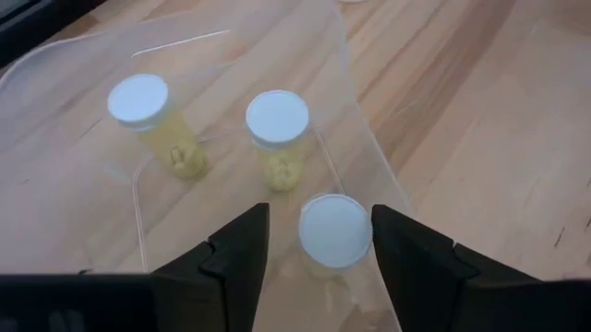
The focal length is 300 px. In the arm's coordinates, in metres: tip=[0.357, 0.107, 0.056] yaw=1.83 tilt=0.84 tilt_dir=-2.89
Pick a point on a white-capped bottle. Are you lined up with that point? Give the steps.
White-capped bottle: pixel (334, 230)
Going straight down, the gripper lands at: (324, 223)
Offset right in the picture: about 0.004 m
Offset up in the picture: about -0.002 m
Picture right, in the arm's axes = (cos(yaw), sin(yaw)) = (cos(1.83), sin(1.83)) = (-0.256, 0.967)
Picture up, in the arm's axes = (-sin(yaw), cos(yaw)) = (-0.967, -0.256)
Move = offset right * picture right + offset up * picture up = 0.004 * (-0.256, 0.967) + (-0.002) * (-0.967, -0.256) = (0.001, 0.004) m
New position = tip + move = (0.357, 0.107) + (0.001, 0.004) = (0.358, 0.111) m
Length of the move = sqrt(0.001^2 + 0.004^2) = 0.004 m
Lined up (within 0.02 m)? 0.004 < 0.02, so yes
